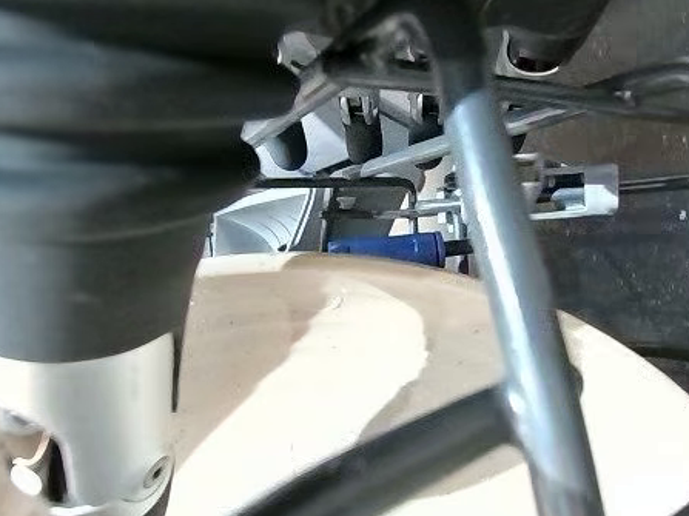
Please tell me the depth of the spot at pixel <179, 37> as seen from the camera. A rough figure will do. about 4cm
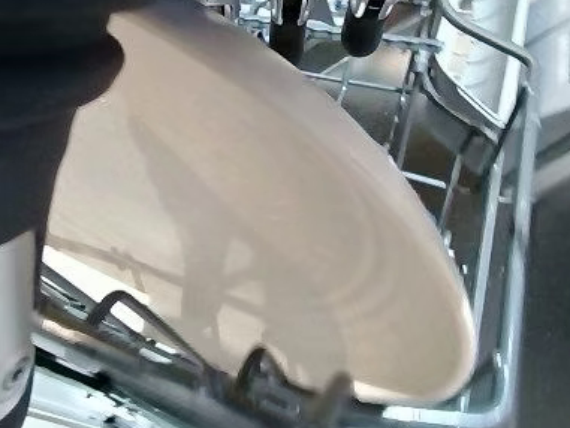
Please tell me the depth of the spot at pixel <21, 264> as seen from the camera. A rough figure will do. about 7cm
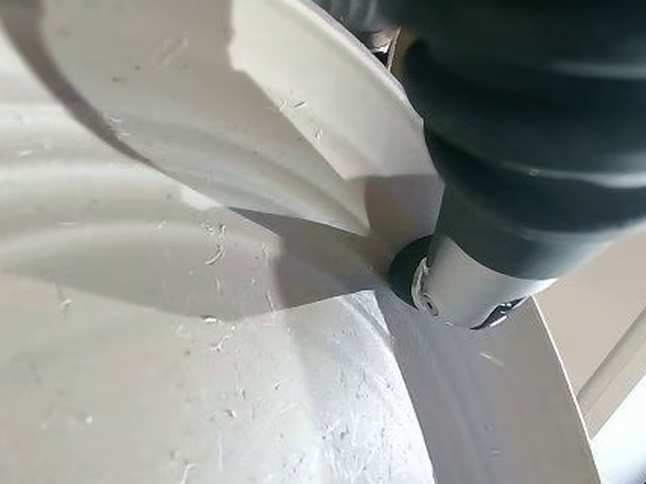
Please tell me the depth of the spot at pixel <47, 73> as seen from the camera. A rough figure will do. about 7cm
